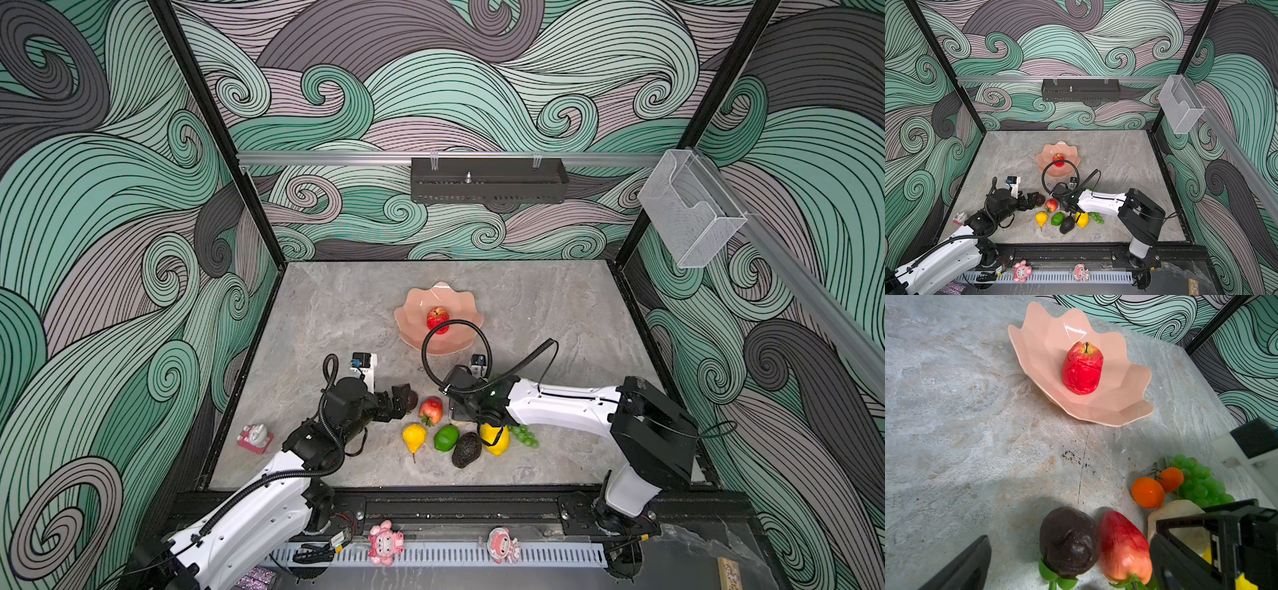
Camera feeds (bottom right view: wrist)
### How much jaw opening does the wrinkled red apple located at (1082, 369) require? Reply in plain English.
It's about 0.064 meters across.

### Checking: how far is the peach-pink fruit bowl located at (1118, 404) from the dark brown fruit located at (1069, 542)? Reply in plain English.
They're about 0.238 meters apart.

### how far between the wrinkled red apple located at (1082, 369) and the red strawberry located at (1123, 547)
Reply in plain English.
Just about 0.230 meters.

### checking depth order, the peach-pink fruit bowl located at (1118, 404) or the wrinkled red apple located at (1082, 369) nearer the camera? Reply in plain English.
The nearer one is the wrinkled red apple.

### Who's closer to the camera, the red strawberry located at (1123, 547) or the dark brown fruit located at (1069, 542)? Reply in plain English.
The dark brown fruit is the nearer one.

